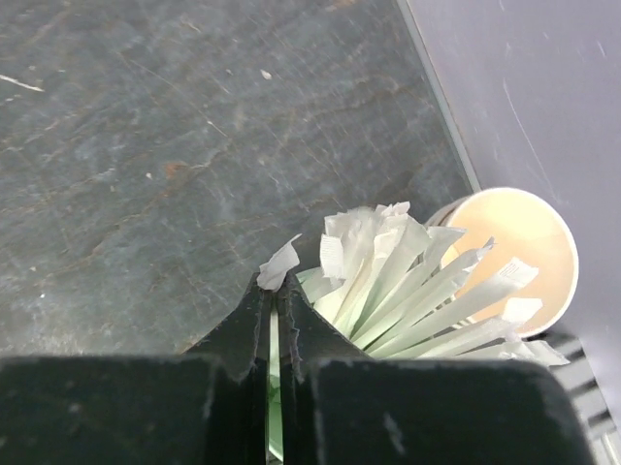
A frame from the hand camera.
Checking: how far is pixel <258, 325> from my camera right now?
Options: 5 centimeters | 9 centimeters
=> 9 centimeters
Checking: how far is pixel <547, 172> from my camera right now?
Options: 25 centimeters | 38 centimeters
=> 38 centimeters
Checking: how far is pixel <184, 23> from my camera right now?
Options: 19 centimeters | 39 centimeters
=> 39 centimeters
